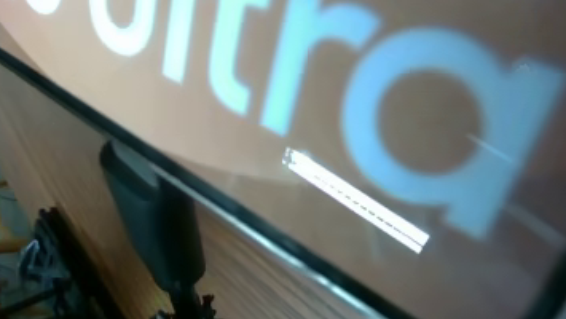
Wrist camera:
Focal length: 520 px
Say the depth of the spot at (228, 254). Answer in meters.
Looks like 0.378 meters.
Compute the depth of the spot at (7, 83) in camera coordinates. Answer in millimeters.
About 600 millimeters.
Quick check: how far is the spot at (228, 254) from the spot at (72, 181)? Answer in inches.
Approximately 8.9 inches.
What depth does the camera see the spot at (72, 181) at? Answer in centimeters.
Estimated at 51.1 centimeters.
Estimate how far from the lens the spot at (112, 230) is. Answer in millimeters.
It's about 469 millimeters away.
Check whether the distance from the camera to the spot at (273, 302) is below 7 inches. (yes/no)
No.
